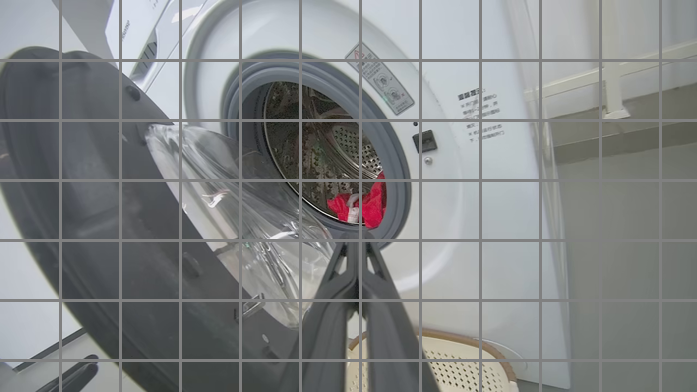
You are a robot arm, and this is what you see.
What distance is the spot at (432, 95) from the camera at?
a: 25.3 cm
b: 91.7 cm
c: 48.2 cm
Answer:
a
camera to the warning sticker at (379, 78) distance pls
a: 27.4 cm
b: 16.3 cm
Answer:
a
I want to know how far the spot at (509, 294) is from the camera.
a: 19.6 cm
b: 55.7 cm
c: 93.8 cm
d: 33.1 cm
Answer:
d
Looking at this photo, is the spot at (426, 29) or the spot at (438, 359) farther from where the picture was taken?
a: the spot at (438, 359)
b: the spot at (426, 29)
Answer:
a
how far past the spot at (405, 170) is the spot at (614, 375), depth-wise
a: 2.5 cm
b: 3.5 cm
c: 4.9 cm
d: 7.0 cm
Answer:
c
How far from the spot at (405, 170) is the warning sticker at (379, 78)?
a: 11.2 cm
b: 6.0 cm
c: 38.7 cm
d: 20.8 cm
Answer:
a
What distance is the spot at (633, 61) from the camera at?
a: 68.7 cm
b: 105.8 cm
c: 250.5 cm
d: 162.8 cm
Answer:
a
